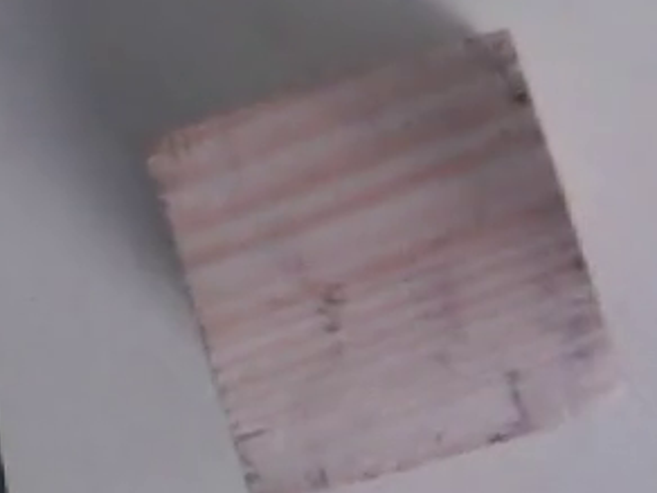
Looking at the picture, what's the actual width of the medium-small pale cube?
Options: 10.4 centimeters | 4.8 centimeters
4.8 centimeters
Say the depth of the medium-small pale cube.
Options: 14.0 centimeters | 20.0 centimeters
14.0 centimeters
